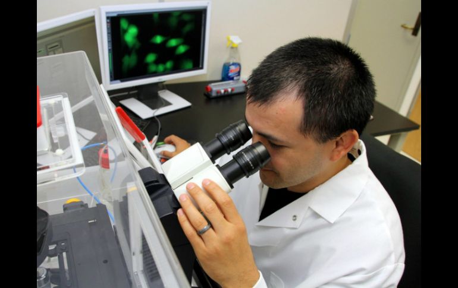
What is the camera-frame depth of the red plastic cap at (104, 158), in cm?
75.9
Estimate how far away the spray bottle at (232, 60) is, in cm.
207.2
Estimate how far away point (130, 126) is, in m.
0.769
